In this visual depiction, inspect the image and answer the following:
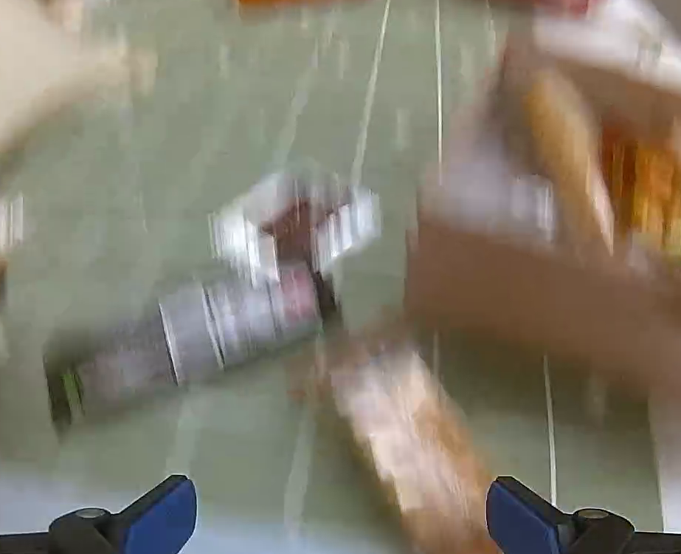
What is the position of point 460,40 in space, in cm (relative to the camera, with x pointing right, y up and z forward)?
(10.6, 21.5, 45.6)

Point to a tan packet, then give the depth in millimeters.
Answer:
(413,446), 184 millimeters

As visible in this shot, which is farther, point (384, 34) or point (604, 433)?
point (384, 34)

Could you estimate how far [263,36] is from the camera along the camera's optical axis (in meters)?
0.477

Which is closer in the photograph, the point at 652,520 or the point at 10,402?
the point at 652,520

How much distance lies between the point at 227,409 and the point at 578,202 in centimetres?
18.8

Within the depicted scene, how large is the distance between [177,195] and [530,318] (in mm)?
214

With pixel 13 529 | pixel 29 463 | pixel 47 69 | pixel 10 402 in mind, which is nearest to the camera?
pixel 13 529

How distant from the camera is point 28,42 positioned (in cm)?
37.3

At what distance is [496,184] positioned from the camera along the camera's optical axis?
1.019 ft

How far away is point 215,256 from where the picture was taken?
0.283 metres

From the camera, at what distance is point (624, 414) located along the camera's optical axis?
0.210 metres

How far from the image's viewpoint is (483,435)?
208mm

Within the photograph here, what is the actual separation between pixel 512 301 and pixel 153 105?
319mm

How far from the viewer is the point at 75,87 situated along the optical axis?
1.338ft

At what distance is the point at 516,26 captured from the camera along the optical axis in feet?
1.597

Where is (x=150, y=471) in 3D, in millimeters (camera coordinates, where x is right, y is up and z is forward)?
(-78, -77, 204)

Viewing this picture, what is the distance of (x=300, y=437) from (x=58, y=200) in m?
0.238
